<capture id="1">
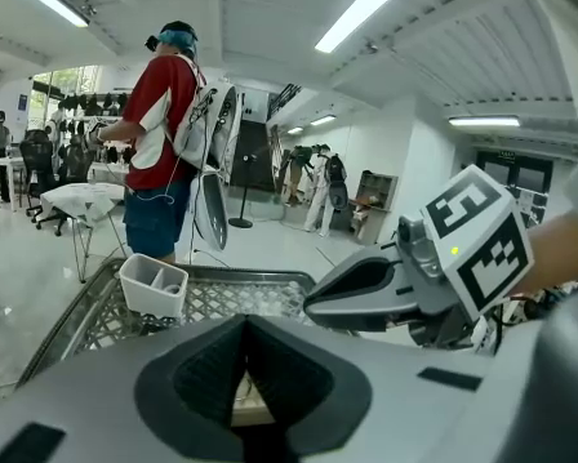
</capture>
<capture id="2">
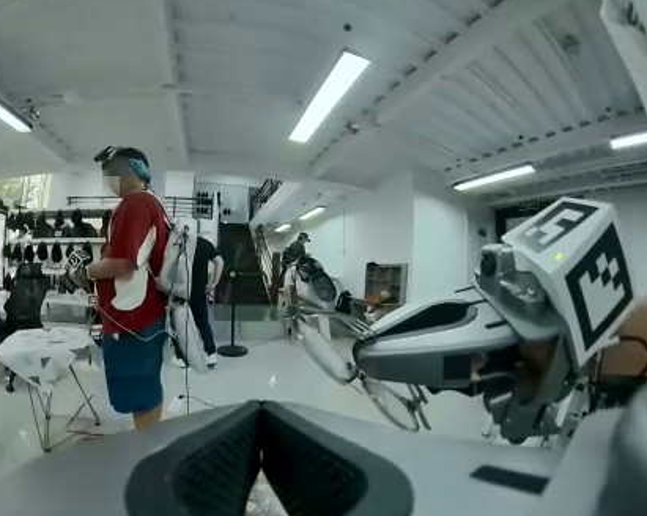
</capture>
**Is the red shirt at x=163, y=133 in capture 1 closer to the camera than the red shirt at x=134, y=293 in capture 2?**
yes

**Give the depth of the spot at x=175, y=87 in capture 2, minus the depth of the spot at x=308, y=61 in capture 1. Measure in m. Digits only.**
-0.95

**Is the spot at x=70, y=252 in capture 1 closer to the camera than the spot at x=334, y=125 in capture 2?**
yes

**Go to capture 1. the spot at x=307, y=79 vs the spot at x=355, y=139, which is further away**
spot at x=355, y=139

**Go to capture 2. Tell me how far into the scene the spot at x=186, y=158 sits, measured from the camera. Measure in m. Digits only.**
2.83

